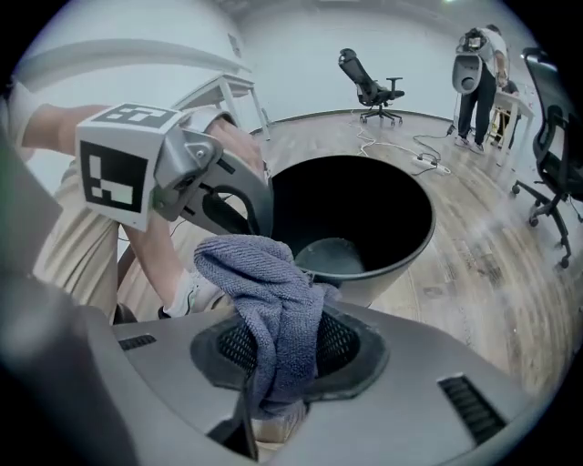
Operator: Say the depth of the blue-grey terry cloth @ (274, 292). I need it in centimetres.
Robot: around 7.5 cm
Operator: depth from camera for point (265, 205)
I need it in centimetres.
Robot: around 13.5 cm
Operator: What is the true 3D distance from point (385, 133) to the blue-grey terry cloth @ (274, 292) (centimetres)?
Robot: around 176.4 cm
Operator: From the camera's point of view, is point (385, 133) or point (165, 231) farther away?
Robot: point (385, 133)
Operator: Give me the range from the camera to point (291, 353). I need it in centimetres.
Robot: around 6.6 cm
Operator: So how far is point (179, 133) from point (330, 153) (centimetres)?
Robot: around 101.0 cm
